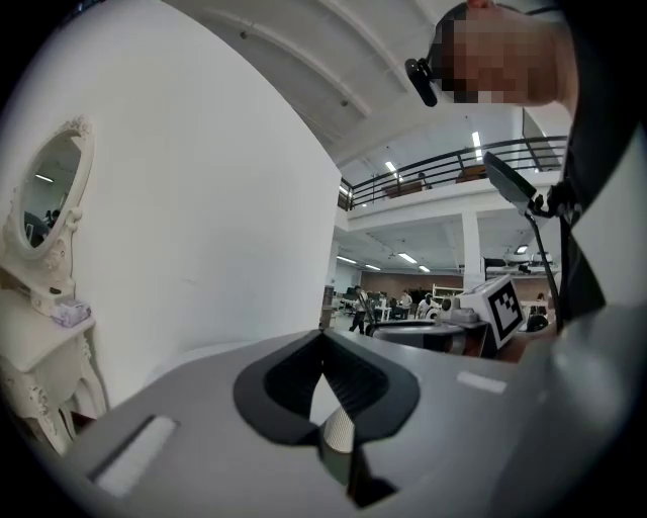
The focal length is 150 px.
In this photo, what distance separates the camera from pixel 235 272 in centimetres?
67.5

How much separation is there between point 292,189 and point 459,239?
436.9cm

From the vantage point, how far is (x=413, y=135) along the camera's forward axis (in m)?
3.797

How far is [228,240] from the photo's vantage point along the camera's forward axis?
0.658m

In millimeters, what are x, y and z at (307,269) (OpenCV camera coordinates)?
(-92, 65, 958)

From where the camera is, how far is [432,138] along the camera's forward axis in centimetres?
360.8

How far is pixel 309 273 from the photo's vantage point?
0.967 metres

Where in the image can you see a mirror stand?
(45, 217)

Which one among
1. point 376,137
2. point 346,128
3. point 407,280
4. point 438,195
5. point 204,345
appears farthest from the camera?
point 407,280

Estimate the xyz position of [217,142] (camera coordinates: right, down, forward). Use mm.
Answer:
(-542, -610, 584)

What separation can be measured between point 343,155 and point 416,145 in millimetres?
2735

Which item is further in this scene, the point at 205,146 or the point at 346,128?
the point at 346,128

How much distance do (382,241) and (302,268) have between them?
373.0 centimetres

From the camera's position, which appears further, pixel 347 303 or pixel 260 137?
pixel 347 303

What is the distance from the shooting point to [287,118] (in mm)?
841

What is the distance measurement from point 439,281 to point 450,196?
4.190 metres

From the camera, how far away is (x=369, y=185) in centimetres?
377.9

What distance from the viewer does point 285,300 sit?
849 millimetres
